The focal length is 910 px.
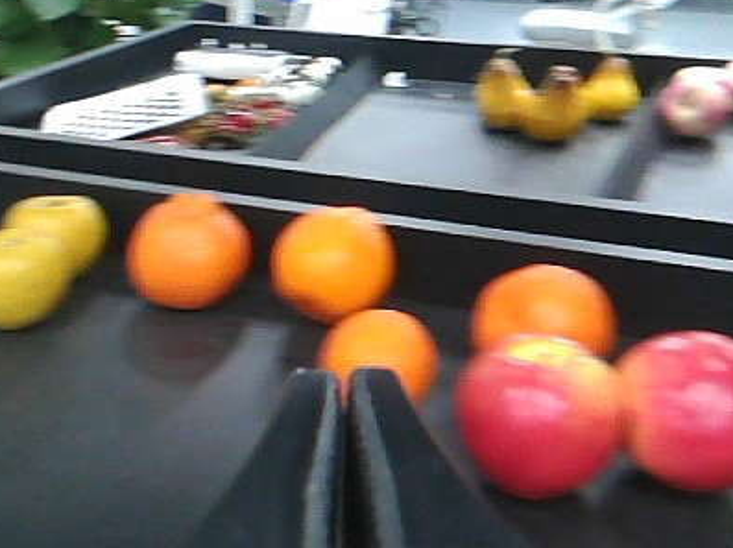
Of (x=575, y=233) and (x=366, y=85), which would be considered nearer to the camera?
(x=575, y=233)

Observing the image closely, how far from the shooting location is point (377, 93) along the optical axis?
4.703 feet

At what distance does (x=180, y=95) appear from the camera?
1213mm

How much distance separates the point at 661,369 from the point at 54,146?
0.689m

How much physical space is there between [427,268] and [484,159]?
39.9 centimetres

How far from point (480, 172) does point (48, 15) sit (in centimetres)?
144.4

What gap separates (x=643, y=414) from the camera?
1.742ft

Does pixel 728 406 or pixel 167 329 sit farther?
pixel 167 329

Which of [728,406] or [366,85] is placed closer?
[728,406]

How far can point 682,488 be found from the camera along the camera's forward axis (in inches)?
21.25

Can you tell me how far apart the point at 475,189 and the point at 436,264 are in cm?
11.5

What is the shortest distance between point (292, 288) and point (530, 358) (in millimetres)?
231

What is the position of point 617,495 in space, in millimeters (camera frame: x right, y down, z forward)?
(147, 130, 559)

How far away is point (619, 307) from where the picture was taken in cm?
73.6

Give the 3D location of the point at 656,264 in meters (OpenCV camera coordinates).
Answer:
(0.220, -0.007, 0.713)

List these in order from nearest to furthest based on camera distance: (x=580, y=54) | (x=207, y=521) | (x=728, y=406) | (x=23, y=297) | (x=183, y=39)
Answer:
(x=207, y=521) → (x=728, y=406) → (x=23, y=297) → (x=580, y=54) → (x=183, y=39)

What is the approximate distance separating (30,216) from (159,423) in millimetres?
265

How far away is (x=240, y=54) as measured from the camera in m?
1.415

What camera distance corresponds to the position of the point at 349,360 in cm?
59.4

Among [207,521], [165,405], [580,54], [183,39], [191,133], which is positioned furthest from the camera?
[183,39]

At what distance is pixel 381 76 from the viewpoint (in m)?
1.503

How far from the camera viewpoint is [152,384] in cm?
65.9

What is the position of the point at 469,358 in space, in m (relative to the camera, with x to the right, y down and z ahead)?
(0.078, 0.064, 0.706)
